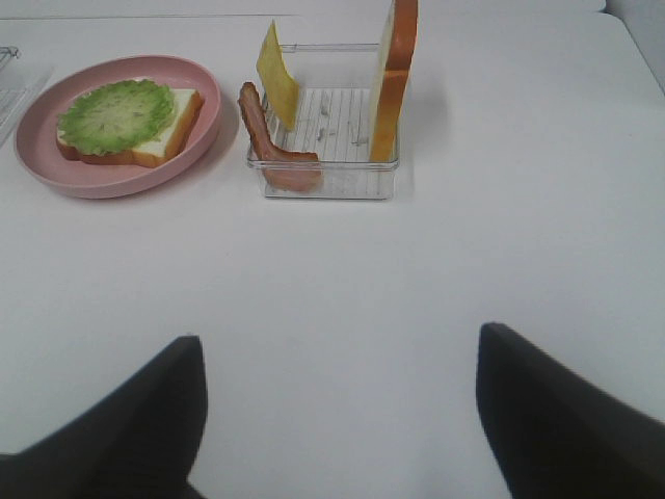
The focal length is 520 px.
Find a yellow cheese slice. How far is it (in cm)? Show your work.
Pixel: (281, 87)
Opposite edges: (264, 42), (294, 123)
Size in the image = sqrt((294 - 264)^2 + (123 - 42)^2) = 86 px
Physical size ≈ 8.7 cm
Distance = focal length * physical size / size in the image = 520 * 8.7 / 86 = 52.6 cm
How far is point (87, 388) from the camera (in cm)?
37.3
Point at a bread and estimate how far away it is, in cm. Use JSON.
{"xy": [398, 41], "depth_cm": 41.0}
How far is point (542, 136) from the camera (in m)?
0.515
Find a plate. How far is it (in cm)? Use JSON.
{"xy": [77, 179], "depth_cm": 50.3}
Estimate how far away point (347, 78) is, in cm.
58.1
